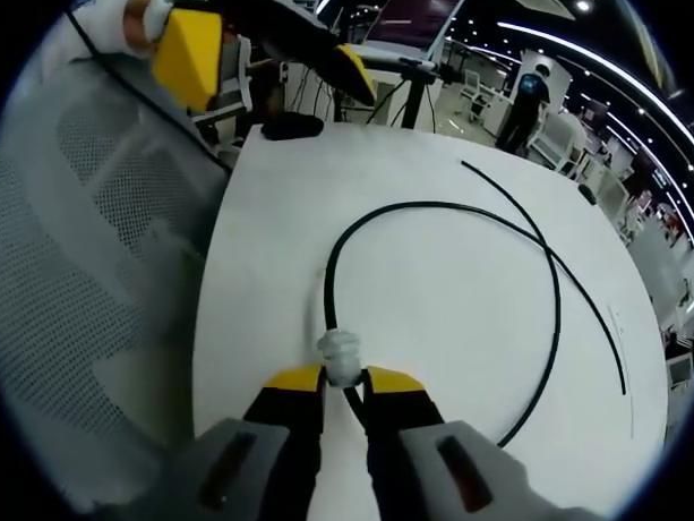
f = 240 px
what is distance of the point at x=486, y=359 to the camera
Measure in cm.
16.4 cm
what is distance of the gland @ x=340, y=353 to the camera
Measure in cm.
11.8 cm
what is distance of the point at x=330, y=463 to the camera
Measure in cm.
11.1 cm
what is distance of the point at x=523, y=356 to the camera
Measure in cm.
16.6 cm
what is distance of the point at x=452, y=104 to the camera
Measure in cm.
351.1 cm
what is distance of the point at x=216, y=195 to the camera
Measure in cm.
25.1 cm
